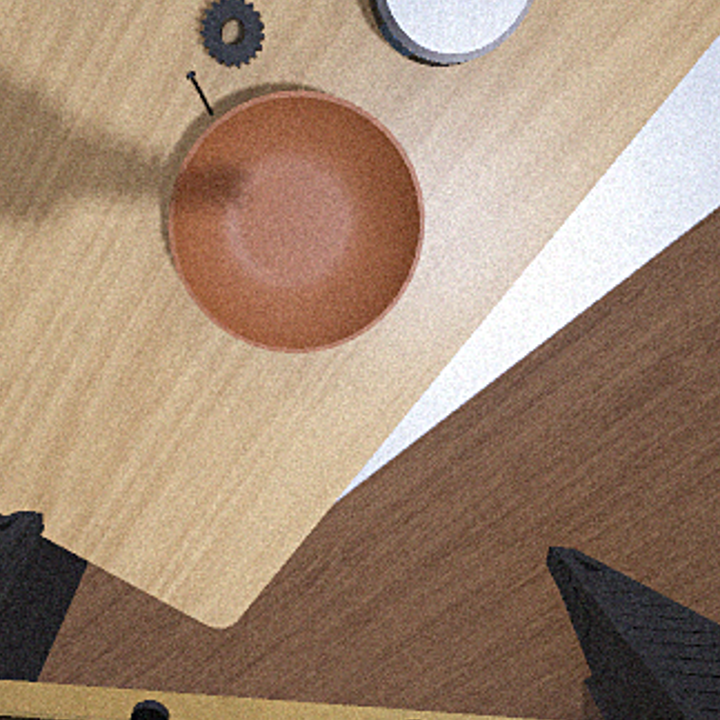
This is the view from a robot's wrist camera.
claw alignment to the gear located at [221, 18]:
left by 50 mm and up by 133 mm
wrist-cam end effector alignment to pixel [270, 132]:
left by 24 mm and up by 77 mm
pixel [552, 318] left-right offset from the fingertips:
right by 158 mm
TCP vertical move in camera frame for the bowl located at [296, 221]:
up
